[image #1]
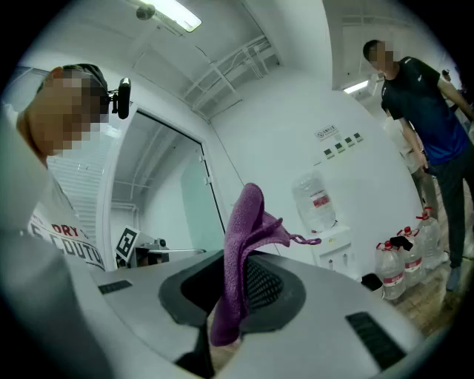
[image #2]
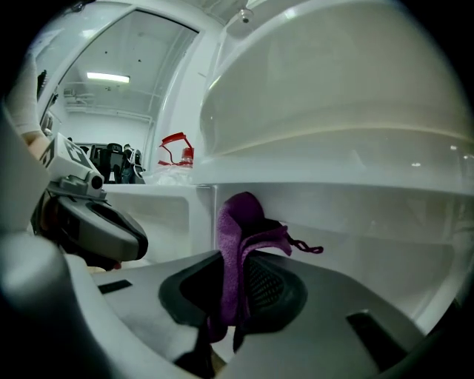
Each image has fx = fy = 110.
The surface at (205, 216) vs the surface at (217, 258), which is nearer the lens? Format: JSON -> {"estimate": "surface at (217, 258)"}
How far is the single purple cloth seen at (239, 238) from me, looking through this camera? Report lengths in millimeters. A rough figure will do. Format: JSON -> {"estimate_mm": 94}
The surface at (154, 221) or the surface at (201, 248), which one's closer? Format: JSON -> {"estimate": "surface at (201, 248)"}
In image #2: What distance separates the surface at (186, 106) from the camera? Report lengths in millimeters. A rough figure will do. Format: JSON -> {"estimate_mm": 617}
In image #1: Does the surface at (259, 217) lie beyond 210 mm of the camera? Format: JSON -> {"estimate": false}
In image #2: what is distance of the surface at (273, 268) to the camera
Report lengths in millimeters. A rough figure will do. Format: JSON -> {"estimate_mm": 64}
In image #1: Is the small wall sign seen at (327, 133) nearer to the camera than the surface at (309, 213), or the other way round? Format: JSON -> {"estimate": "surface at (309, 213)"}
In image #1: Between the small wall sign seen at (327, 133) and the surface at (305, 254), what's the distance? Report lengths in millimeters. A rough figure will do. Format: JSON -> {"estimate_mm": 1201}
